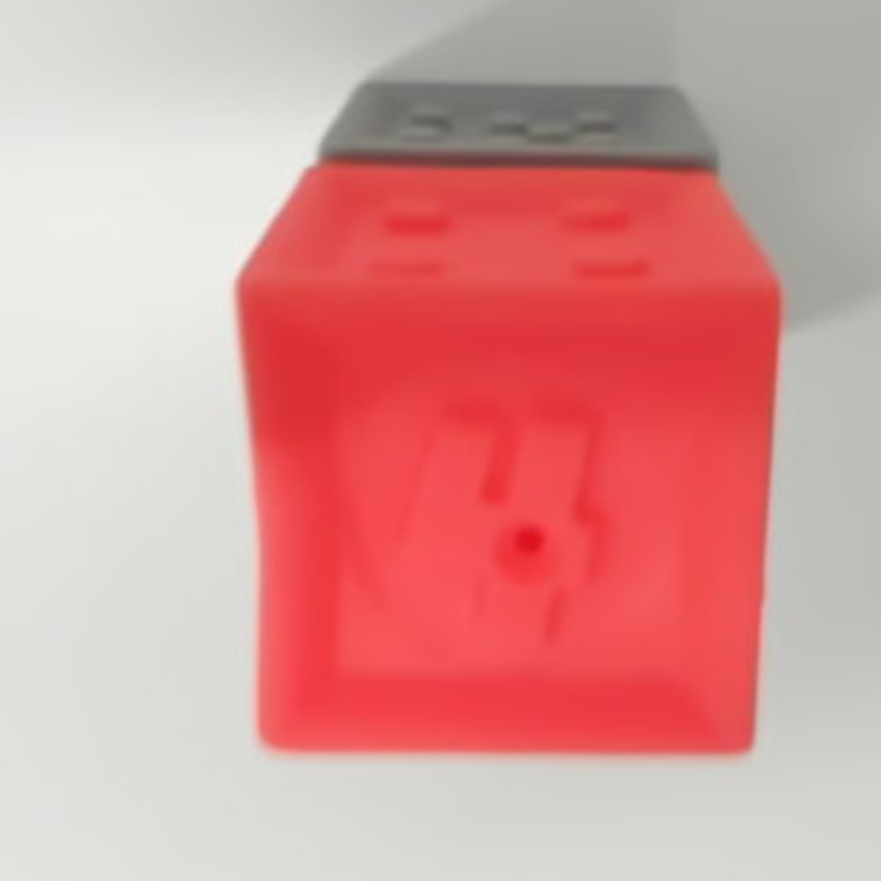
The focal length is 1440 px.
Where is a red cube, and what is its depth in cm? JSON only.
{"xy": [507, 367], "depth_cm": 14.6}
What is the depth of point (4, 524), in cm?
26.6
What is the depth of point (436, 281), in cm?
14.6
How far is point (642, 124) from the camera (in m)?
0.218
